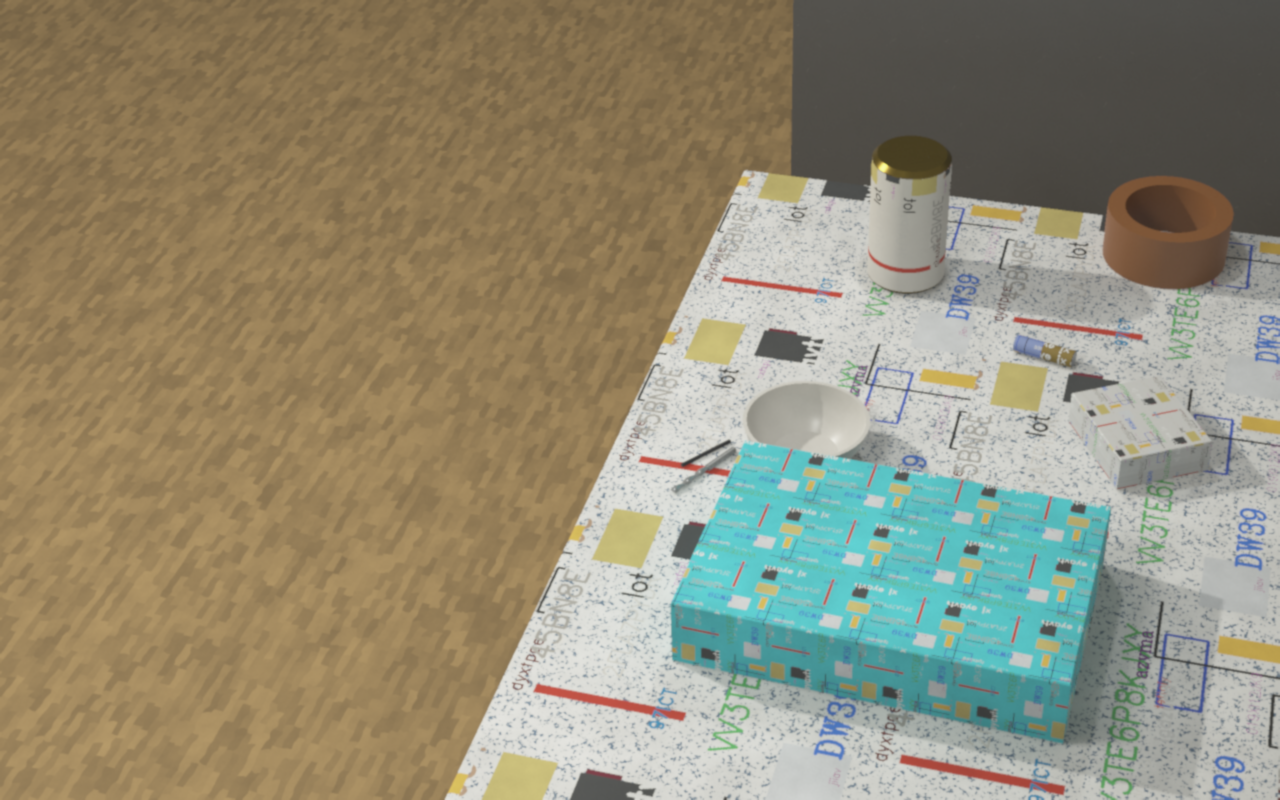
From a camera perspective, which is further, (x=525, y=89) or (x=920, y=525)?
(x=525, y=89)

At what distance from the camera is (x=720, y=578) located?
1398 mm

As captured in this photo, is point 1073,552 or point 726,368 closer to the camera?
point 1073,552

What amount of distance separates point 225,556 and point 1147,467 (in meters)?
1.681

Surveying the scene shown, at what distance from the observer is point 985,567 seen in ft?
4.585

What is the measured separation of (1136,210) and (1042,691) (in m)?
0.616

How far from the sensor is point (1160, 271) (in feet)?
5.687

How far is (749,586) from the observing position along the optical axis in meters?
1.391

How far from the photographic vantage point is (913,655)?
1.337m

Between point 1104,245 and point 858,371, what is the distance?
0.275m

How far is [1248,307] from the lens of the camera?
171.8 cm

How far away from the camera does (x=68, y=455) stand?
3.090 meters

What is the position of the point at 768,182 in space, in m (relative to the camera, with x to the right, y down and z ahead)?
(0.119, -0.202, 1.898)

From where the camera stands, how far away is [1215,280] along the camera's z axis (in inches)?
68.92

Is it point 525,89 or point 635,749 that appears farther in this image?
point 525,89

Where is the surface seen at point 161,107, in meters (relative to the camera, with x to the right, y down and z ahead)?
(-0.915, -0.559, 3.915)

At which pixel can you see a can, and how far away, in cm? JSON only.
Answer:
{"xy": [909, 214], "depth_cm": 169.6}

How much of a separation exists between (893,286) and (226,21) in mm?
2747
